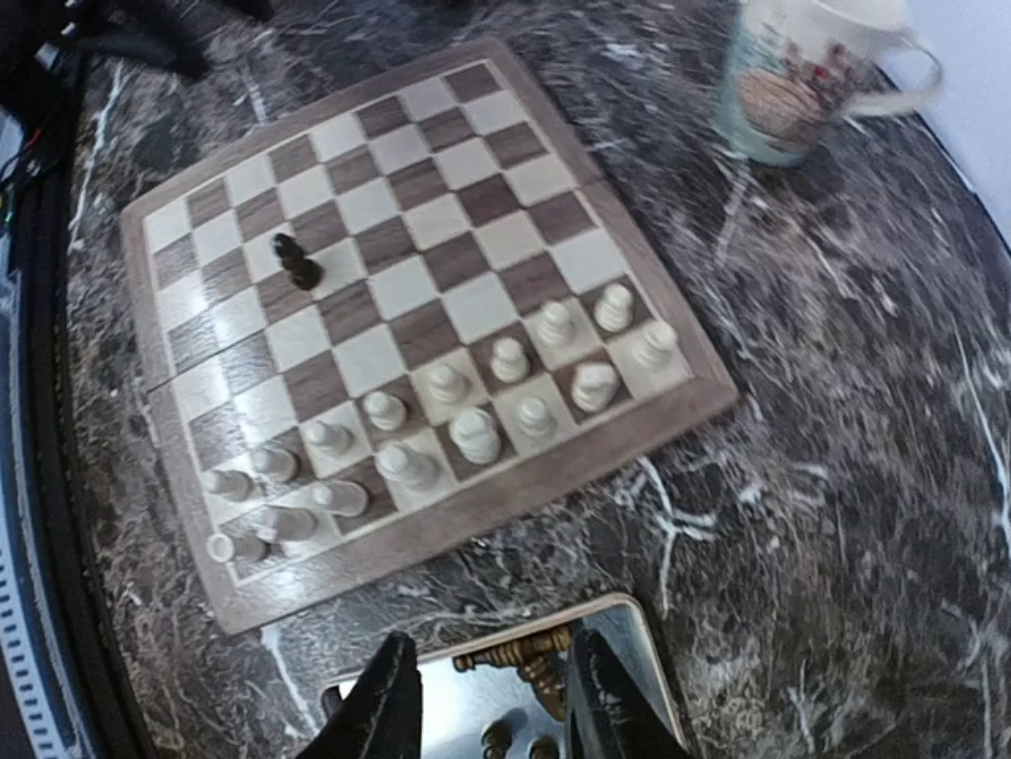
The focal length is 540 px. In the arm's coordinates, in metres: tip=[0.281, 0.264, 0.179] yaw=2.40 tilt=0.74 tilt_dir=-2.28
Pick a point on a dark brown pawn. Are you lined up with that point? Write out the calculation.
Dark brown pawn: at (304, 269)
Going straight down, the gripper lands at: (505, 585)
Error right in the picture ~ -0.101 m
Error up in the picture ~ 0.155 m
Picture right, in the arm's axes = (cos(yaw), sin(yaw)) = (cos(2.40), sin(2.40)) = (-0.737, 0.675)
Picture up, in the arm's axes = (-sin(yaw), cos(yaw)) = (-0.675, -0.737)
Move = error right * picture right + error up * picture up = -0.101 * (-0.737, 0.675) + 0.155 * (-0.675, -0.737) = (-0.030, -0.182) m
New position = tip + move = (0.281, 0.264) + (-0.030, -0.182) = (0.251, 0.082) m
Distance to move = sqrt((-0.030)**2 + (-0.182)**2) = 0.184 m
Lined up (within 0.02 m)? 0.184 >= 0.02, so no
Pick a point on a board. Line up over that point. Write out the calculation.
Board: at (451, 206)
Going straight down, the gripper lands at: (505, 585)
Error right in the picture ~ -0.027 m
Error up in the picture ~ 0.197 m
Picture right, in the arm's axes = (cos(yaw), sin(yaw)) = (cos(2.40), sin(2.40)) = (-0.737, 0.675)
Picture up, in the arm's axes = (-sin(yaw), cos(yaw)) = (-0.675, -0.737)
Move = error right * picture right + error up * picture up = -0.027 * (-0.737, 0.675) + 0.197 * (-0.675, -0.737) = (-0.113, -0.163) m
New position = tip + move = (0.281, 0.264) + (-0.113, -0.163) = (0.168, 0.101) m
Distance to move = sqrt((-0.113)**2 + (-0.163)**2) = 0.198 m
Already lined up (within 0.02 m)? 0.198 >= 0.02, so no
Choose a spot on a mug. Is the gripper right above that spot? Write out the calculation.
Mug: at (801, 56)
Going straight down, the gripper lands at: (505, 585)
Error right in the picture ~ 0.164 m
Error up in the picture ~ 0.249 m
Picture right, in the arm's axes = (cos(yaw), sin(yaw)) = (cos(2.40), sin(2.40)) = (-0.737, 0.675)
Picture up, in the arm's axes = (-sin(yaw), cos(yaw)) = (-0.675, -0.737)
Move = error right * picture right + error up * picture up = 0.164 * (-0.737, 0.675) + 0.249 * (-0.675, -0.737) = (-0.289, -0.073) m
New position = tip + move = (0.281, 0.264) + (-0.289, -0.073) = (-0.008, 0.191) m
Distance to move = sqrt((-0.289)**2 + (-0.073)**2) = 0.298 m
Lined up (within 0.02 m)? 0.298 >= 0.02, so no
